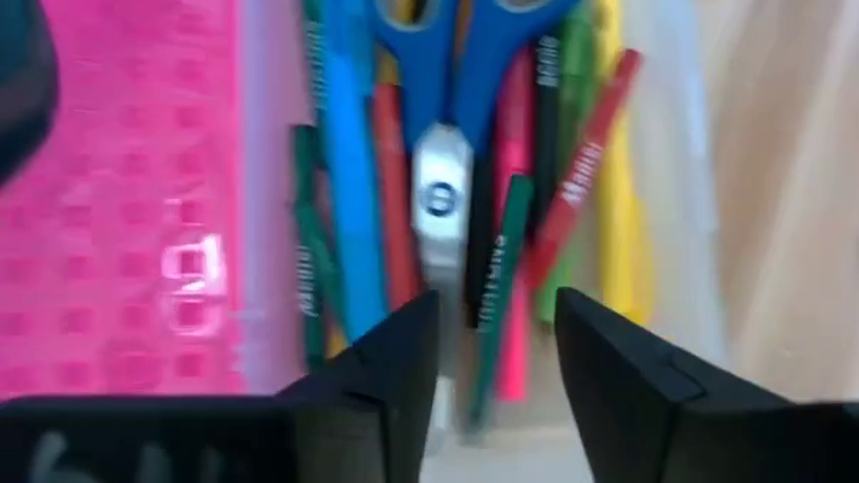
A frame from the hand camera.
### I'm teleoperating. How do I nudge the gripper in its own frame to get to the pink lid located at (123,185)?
left: 12 cm, up: 2 cm and forward: 5 cm

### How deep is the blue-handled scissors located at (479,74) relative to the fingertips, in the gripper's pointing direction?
5 cm

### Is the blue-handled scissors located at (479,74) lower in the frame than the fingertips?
no

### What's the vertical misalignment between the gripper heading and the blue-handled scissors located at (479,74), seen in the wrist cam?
up: 5 cm

